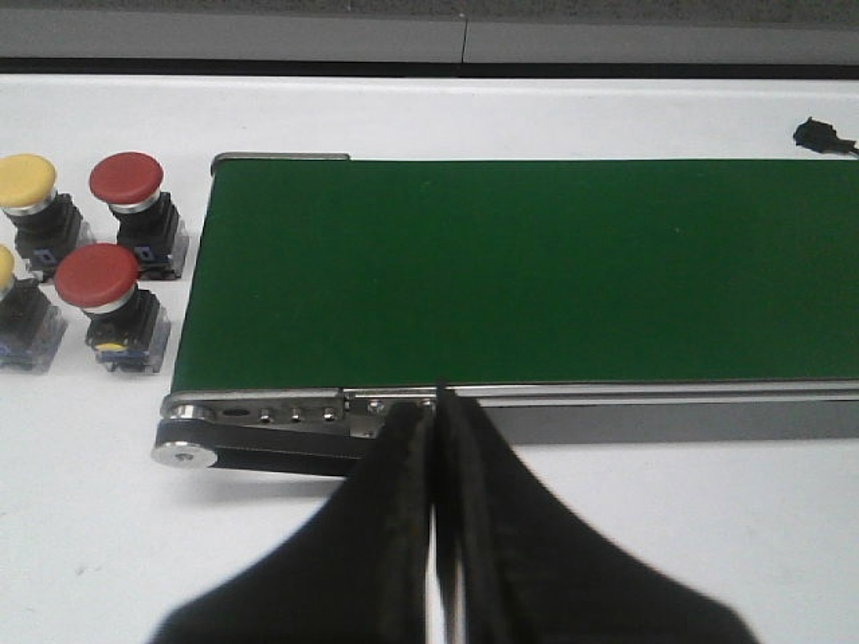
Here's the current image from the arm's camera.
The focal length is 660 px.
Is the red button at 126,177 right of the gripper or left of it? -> left
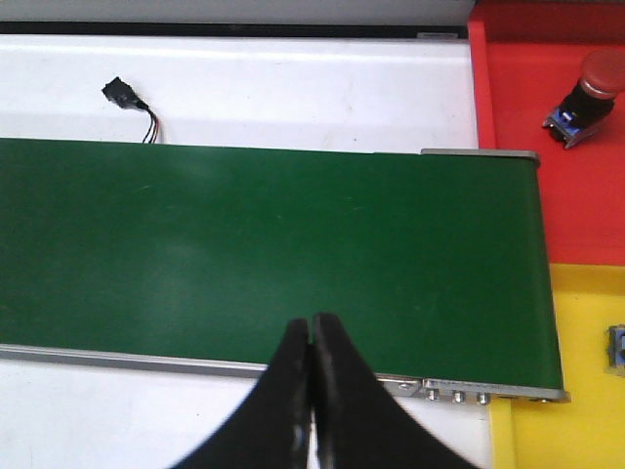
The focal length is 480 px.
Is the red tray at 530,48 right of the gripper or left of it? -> right
